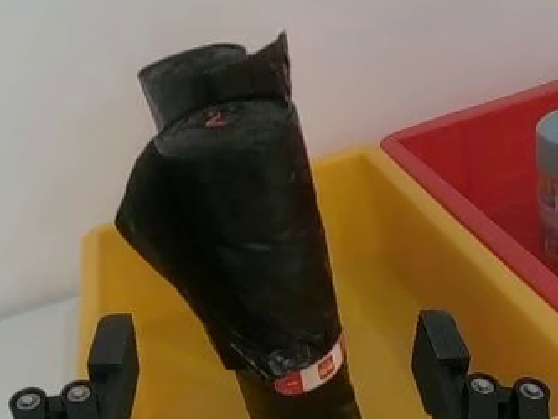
the spot at [356, 217] → the bag at [247, 245] length: 8.2 in.
camera range to the spot at [155, 103]: 10.8 in.
nearer to lens (the spot at [525, 292] / the bag at [247, 245]): The bag at [247, 245].
the spot at [362, 299] vs the spot at [294, 352] closest: The spot at [294, 352].
less depth (the spot at [175, 151] vs the spot at [356, 217]): The spot at [175, 151].
the spot at [376, 257] depth from viewpoint: 15.9 in.
